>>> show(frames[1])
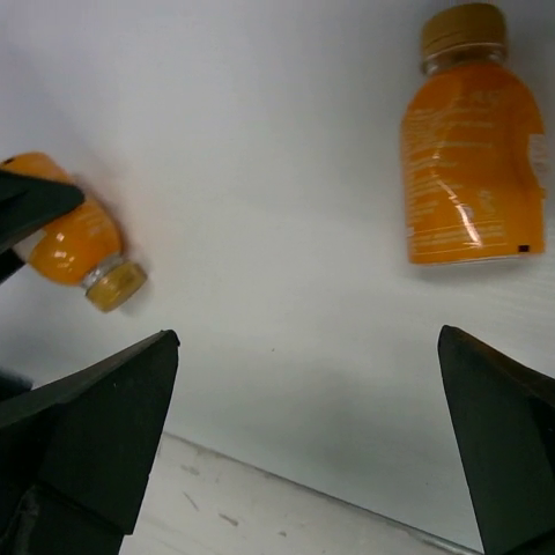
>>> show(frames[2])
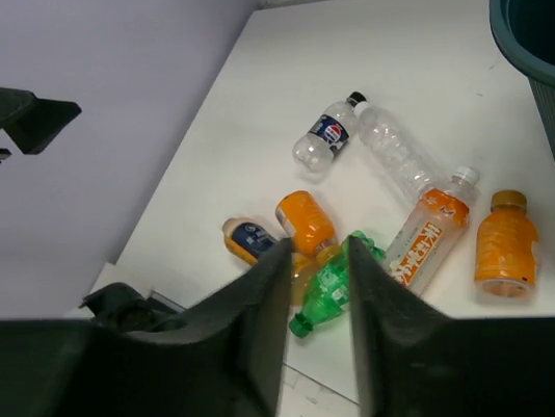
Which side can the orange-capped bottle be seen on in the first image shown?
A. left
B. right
B.
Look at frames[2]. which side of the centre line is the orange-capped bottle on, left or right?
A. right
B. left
A.
